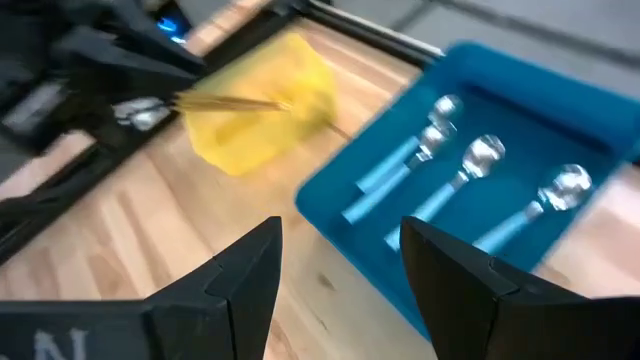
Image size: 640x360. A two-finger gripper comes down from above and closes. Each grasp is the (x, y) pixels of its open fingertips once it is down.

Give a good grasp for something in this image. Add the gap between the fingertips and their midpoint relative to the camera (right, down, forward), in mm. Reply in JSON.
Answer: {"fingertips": [[378, 308], [401, 284]], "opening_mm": 30, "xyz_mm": [65, 109, 295]}

